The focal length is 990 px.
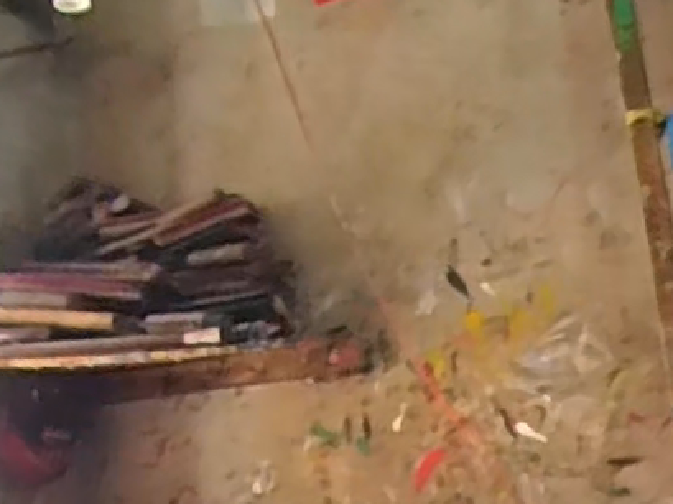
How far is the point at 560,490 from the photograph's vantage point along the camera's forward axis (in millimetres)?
1274

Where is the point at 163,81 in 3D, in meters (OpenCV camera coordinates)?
(-0.314, -0.309, 1.791)

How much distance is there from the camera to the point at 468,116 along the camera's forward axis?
144.8cm

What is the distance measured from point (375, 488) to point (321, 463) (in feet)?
0.30

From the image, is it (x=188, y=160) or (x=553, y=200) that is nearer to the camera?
(x=553, y=200)

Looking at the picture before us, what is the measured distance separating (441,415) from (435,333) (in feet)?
0.37

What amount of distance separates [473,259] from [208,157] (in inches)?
19.00

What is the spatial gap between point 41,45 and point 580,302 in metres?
1.13

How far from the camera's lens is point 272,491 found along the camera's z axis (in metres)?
1.48

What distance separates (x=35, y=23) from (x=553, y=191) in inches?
39.42

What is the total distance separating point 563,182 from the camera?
1375 millimetres

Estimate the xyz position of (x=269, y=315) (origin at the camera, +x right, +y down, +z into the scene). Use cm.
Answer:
(-9.0, 8.4, 131.2)

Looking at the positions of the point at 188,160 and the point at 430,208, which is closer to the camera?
the point at 430,208

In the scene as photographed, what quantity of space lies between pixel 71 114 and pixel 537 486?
46.22 inches

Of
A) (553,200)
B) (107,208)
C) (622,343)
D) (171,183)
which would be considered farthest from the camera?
(171,183)

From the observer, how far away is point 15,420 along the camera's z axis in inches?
57.83

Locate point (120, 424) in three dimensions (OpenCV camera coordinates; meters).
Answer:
(-0.365, 0.291, 1.669)

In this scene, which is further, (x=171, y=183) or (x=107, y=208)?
(x=171, y=183)

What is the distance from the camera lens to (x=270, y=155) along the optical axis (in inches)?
60.74

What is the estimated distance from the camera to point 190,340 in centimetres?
122.4

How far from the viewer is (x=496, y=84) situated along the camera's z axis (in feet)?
4.69

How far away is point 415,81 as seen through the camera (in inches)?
58.01

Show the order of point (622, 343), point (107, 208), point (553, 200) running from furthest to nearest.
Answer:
point (107, 208) → point (553, 200) → point (622, 343)
